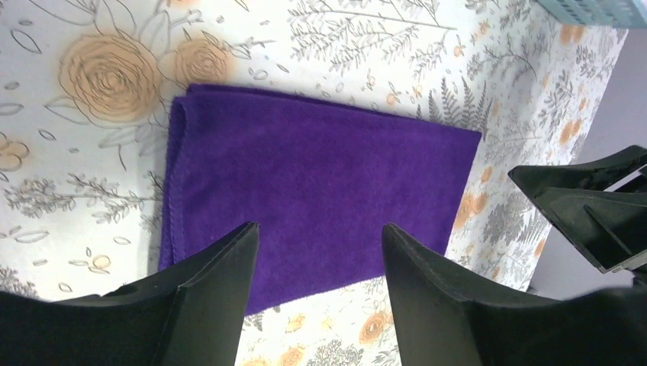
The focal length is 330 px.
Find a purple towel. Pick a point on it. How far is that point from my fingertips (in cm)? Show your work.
Where the fingertips would meet: pixel (319, 229), depth ≈ 14.9 cm
Purple towel: pixel (322, 169), depth ≈ 22.8 cm
Forward = object depth - fingertip depth = 22.8 - 14.9 = 7.9 cm
Right of the fingertips ≈ 0.1 cm
Down from the fingertips ≈ -3.1 cm
Distance = √(forward² + right² + down²) = √(7.9² + 0.1² + (-3.1)²) = 8.5 cm
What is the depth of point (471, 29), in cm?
29.5
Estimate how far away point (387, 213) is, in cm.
28.5
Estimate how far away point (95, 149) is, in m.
0.152
